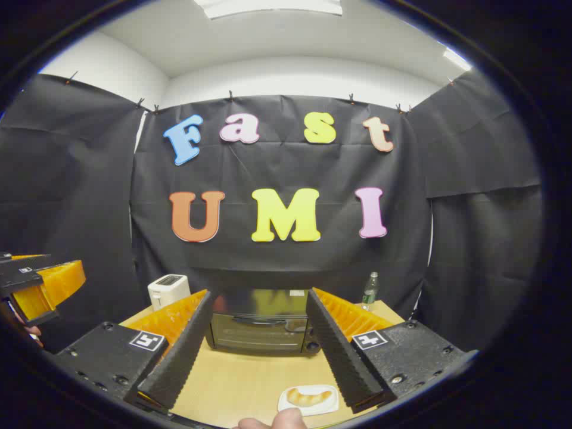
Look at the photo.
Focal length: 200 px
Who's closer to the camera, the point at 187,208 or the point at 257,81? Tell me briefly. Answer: The point at 187,208, I think.
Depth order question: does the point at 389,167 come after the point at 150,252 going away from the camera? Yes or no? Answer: yes
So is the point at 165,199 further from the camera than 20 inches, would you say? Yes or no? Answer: yes
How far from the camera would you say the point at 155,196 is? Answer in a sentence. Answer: The point at 155,196 sits about 32.9 inches away.
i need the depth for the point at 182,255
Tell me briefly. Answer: Approximately 35.2 inches.
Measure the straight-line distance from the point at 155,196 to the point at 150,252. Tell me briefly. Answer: Around 13.7 inches, point to point.
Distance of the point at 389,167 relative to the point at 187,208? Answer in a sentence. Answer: My estimate is 47.8 inches.
